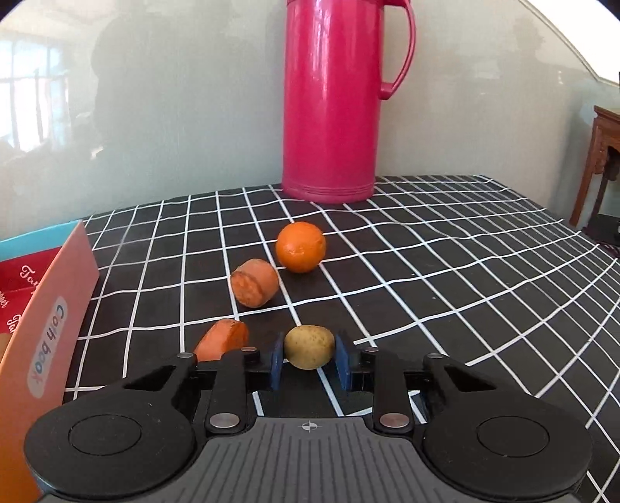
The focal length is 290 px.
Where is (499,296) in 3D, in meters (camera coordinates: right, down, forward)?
(0.163, 0.026, 0.211)

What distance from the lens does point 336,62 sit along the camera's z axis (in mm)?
272

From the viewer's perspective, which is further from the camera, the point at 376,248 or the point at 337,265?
the point at 376,248

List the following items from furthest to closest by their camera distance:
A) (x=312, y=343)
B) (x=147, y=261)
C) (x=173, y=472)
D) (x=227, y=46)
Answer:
(x=227, y=46), (x=147, y=261), (x=312, y=343), (x=173, y=472)

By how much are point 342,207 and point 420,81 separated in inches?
12.41

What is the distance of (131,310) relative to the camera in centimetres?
18.7

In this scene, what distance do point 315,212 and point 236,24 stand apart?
0.304 m

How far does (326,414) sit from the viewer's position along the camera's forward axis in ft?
0.434

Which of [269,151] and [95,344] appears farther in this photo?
[269,151]

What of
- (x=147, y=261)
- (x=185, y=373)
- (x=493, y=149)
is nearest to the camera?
(x=185, y=373)

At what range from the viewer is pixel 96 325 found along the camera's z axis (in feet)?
0.553

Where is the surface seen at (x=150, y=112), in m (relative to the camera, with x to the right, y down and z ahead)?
(-0.228, -0.220, 0.324)

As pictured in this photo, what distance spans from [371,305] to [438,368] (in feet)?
0.396

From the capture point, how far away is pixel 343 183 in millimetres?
351

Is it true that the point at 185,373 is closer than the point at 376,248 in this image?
Yes

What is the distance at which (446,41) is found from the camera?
0.381 metres

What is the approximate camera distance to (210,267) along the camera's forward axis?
23.6cm

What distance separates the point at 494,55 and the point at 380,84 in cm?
41.6

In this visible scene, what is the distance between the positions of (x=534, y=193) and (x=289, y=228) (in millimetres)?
883

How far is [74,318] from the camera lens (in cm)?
15.4

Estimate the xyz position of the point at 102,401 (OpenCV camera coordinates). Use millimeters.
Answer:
(-55, 36, 56)

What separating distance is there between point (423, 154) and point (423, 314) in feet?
1.379

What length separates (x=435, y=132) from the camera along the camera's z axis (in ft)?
1.583
